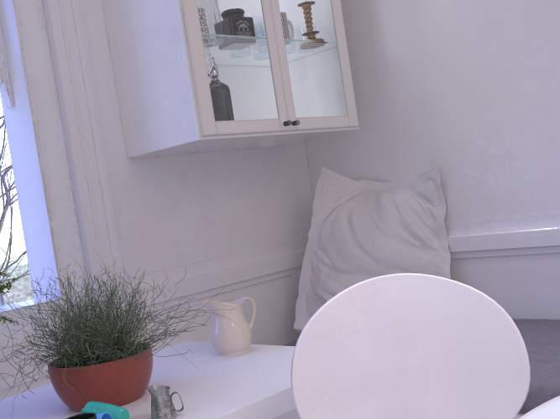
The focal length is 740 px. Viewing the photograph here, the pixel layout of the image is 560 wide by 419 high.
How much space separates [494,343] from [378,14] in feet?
6.00

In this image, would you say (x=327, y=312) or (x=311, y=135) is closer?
(x=327, y=312)

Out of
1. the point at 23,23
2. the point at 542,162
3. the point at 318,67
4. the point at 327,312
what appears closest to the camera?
the point at 327,312

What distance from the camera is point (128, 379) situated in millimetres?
1610

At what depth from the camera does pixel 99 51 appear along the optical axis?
253 cm

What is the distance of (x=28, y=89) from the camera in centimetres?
236

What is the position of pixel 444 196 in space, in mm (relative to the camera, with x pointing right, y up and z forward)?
(617, 48, 2820)

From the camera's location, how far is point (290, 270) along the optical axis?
3.09 metres

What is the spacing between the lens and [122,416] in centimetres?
138

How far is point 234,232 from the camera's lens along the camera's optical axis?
9.51 feet

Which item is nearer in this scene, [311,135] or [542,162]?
[542,162]

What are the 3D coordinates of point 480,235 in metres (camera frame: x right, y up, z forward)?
(0.72, -0.09, 2.72)

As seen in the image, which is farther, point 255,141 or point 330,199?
point 330,199

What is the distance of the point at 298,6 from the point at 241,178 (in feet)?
2.29

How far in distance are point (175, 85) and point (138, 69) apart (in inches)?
7.6

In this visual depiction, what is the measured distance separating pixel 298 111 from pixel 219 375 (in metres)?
1.15

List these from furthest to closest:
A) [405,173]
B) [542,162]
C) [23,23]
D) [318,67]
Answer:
[405,173] → [318,67] → [542,162] → [23,23]

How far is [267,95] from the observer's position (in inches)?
99.6

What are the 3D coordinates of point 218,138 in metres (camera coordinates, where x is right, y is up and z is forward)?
(-0.19, 0.22, 2.36)

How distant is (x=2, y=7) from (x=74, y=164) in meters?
0.56

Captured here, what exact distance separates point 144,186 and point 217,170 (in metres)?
0.36

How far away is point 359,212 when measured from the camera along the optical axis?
2.92 m

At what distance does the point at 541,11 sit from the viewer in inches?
98.4
